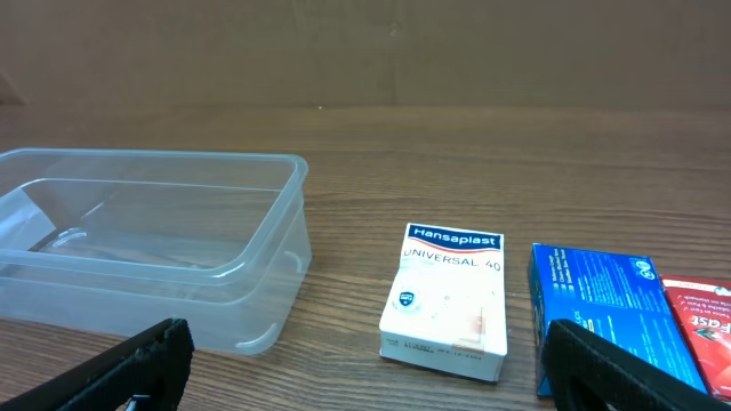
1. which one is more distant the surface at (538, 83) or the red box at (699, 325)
The surface at (538, 83).
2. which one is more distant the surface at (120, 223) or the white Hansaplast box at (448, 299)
The surface at (120, 223).
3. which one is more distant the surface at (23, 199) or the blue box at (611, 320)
The surface at (23, 199).
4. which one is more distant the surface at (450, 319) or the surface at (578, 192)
The surface at (578, 192).
